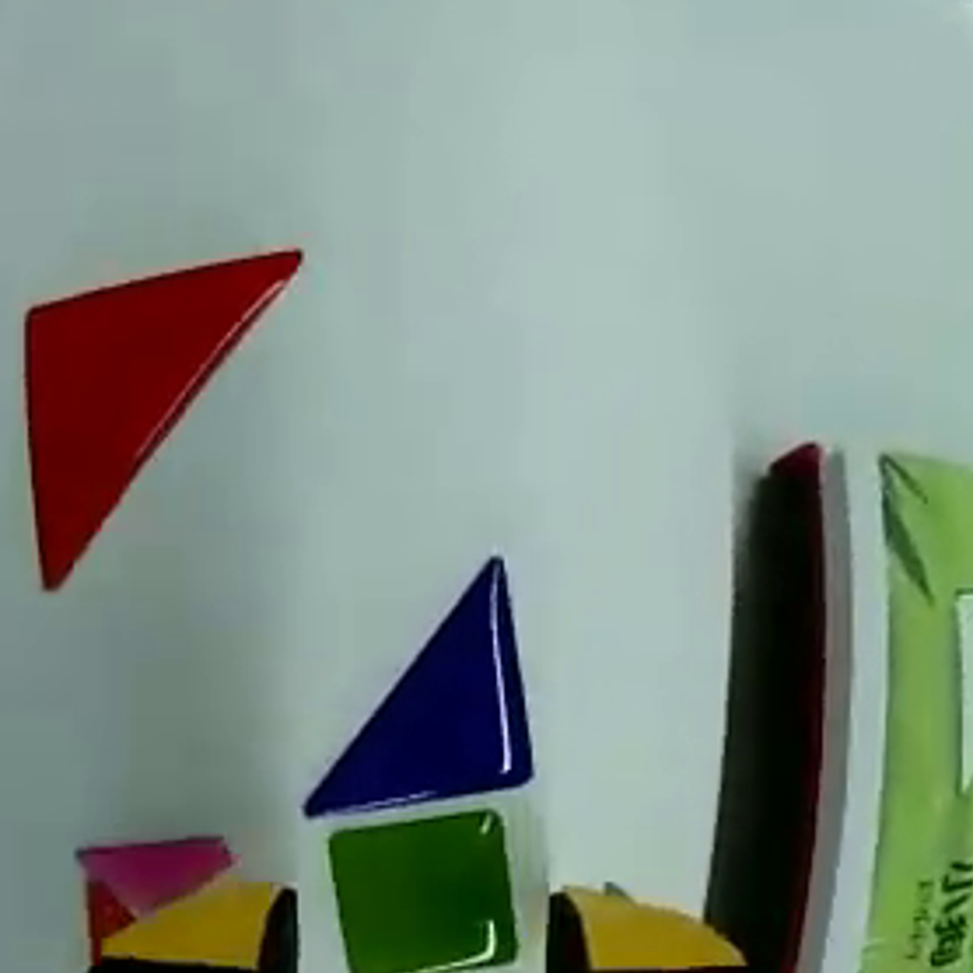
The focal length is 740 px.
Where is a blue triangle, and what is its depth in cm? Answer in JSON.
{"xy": [446, 736], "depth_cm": 13.2}
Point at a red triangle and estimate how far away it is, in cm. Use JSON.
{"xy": [124, 355], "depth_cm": 13.7}
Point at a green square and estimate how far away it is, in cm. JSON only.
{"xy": [421, 887], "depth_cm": 12.7}
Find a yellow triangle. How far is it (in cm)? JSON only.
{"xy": [218, 922], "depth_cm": 9.5}
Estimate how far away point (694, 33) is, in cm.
17.2
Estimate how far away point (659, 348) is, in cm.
15.0
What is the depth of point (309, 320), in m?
0.142
